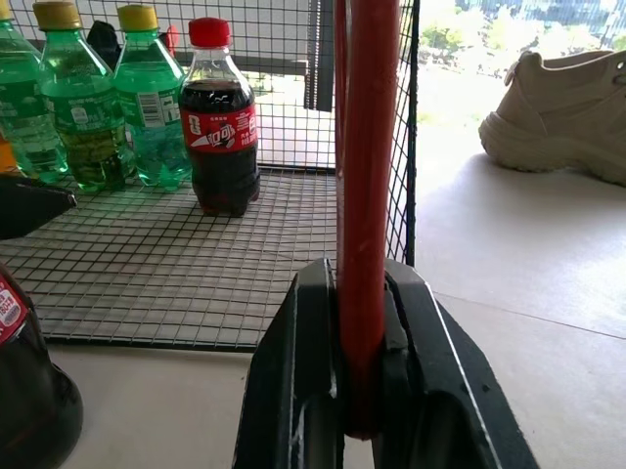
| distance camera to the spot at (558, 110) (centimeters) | 39.6 |
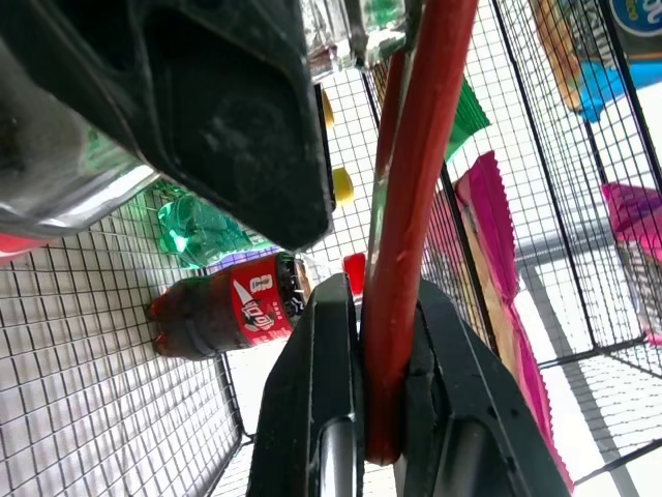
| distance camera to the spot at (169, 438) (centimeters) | 25.7 |
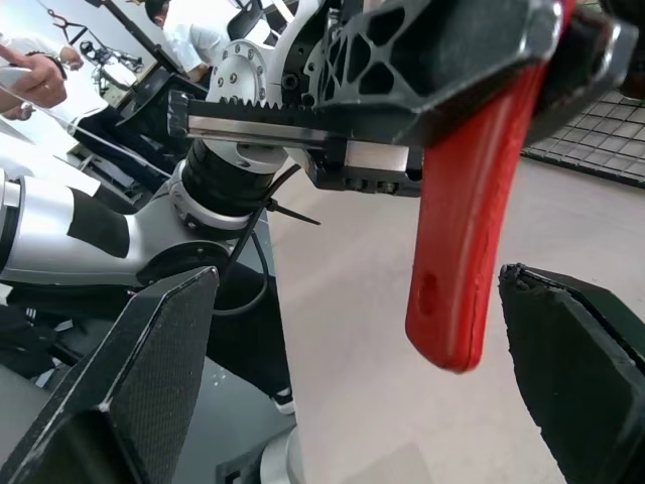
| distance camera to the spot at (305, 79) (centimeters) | 15.1 |
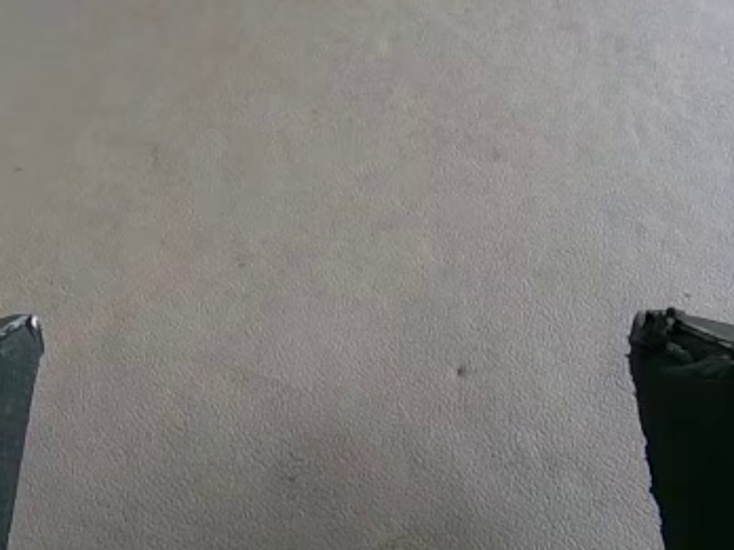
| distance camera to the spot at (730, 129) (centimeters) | 16.3 |
